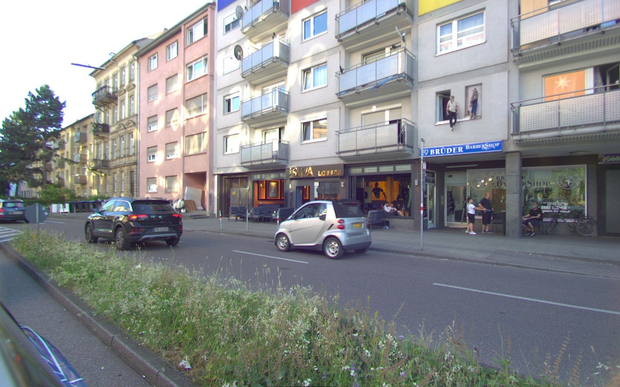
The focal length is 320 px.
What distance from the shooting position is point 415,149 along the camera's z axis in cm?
1387

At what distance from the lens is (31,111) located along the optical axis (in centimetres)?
3853

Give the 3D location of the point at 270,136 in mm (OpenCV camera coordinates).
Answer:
(-2313, -3539, 21160)

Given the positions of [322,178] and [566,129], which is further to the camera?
[322,178]

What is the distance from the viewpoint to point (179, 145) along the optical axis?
89.6 ft

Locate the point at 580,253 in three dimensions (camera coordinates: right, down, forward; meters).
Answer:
(7.38, 1.58, 8.64)

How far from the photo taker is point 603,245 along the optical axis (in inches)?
385

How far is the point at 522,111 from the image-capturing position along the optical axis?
35.5 feet

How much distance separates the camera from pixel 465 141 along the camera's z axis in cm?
1254

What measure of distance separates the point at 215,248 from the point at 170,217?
72.1 inches

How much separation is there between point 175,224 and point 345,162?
9.25 meters

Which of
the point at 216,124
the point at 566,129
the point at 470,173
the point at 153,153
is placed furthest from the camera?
the point at 153,153

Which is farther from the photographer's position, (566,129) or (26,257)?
(566,129)

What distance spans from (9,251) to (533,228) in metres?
17.1

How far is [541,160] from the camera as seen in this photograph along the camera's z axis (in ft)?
43.5

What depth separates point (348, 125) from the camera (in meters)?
16.5

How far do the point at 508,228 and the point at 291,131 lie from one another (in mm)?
11640

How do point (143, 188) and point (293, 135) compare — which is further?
point (143, 188)

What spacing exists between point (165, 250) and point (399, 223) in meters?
9.78

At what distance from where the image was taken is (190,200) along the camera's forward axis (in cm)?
2634

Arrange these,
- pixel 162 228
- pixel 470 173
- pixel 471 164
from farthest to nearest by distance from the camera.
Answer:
1. pixel 470 173
2. pixel 471 164
3. pixel 162 228

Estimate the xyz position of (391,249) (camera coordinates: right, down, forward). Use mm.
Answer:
(2586, 1662, 9700)

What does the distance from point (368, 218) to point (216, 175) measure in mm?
17742
